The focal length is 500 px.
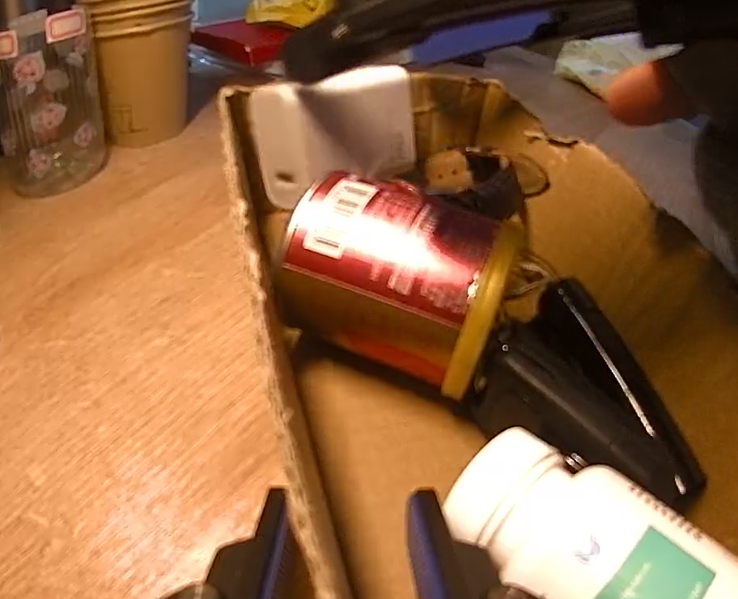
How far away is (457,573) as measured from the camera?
79mm

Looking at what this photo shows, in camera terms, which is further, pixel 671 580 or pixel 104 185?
pixel 104 185

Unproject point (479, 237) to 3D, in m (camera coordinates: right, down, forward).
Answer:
(0.029, -0.017, 0.128)

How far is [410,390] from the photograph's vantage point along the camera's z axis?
6.16 inches

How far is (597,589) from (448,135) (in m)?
0.197

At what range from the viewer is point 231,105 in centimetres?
16.9

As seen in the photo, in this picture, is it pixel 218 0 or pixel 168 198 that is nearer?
pixel 168 198

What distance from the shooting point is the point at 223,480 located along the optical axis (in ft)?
0.420

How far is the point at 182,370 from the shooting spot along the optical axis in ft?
0.509

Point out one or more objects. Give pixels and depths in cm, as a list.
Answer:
- red-and-gold metal can (391, 280): 12.7 cm
- white plastic pill bottle (601, 547): 7.9 cm
- black folded case (585, 385): 12.2 cm

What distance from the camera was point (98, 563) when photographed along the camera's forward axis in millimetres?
103

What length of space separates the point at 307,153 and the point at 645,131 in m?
0.434

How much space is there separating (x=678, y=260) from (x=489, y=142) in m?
0.109

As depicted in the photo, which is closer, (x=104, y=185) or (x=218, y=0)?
(x=104, y=185)

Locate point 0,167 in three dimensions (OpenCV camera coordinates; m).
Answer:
(-0.247, -0.103, 0.263)

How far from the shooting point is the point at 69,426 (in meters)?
0.132

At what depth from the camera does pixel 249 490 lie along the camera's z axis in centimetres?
12.7

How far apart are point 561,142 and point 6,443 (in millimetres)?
224
